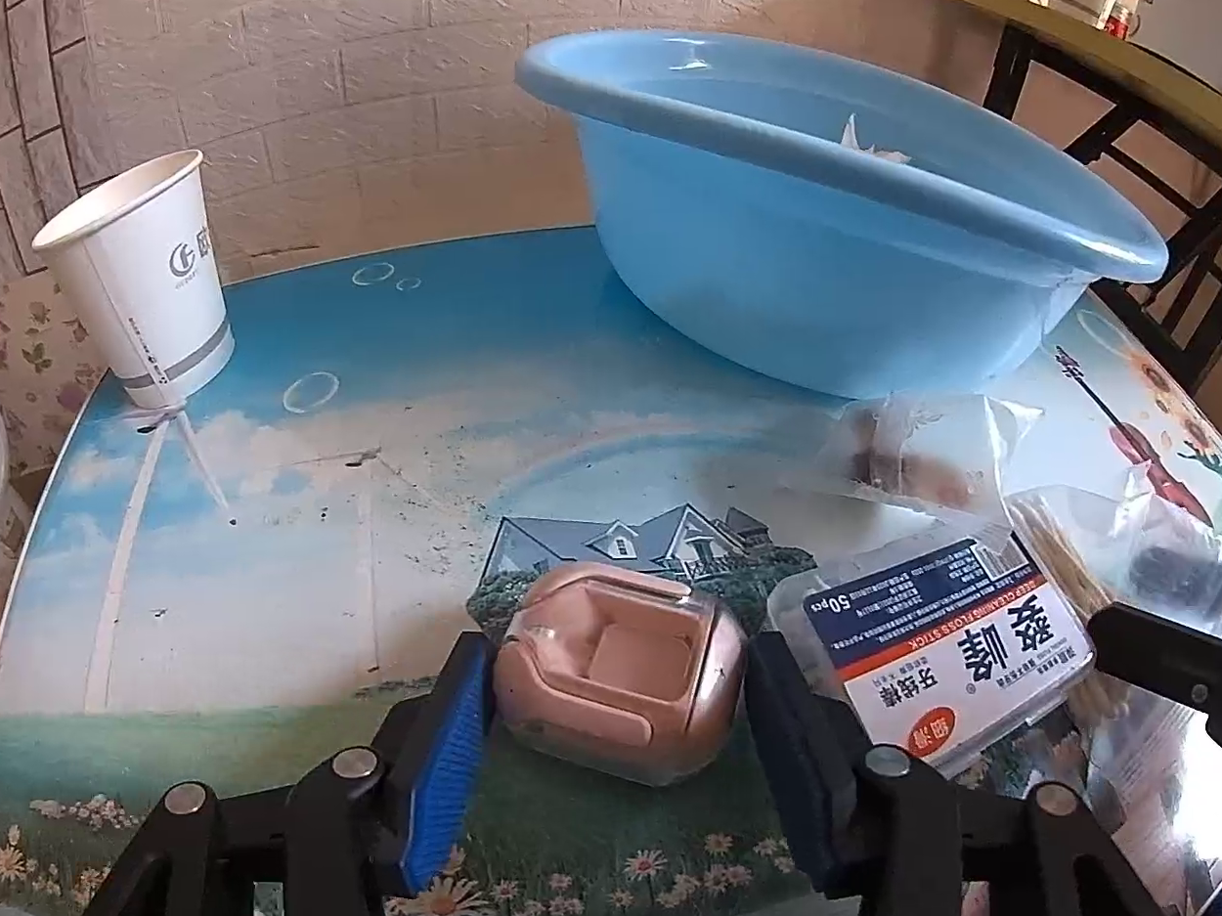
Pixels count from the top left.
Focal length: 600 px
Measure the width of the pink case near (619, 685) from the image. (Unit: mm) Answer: 46 mm wide.
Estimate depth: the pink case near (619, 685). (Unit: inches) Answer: It's roughly 4.1 in from the lens.
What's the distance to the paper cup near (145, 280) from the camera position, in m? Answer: Looks like 0.147 m.
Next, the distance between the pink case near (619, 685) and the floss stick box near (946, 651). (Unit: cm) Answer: I'd say 7.0 cm.
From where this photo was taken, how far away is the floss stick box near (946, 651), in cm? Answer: It's roughly 11.2 cm from the lens.
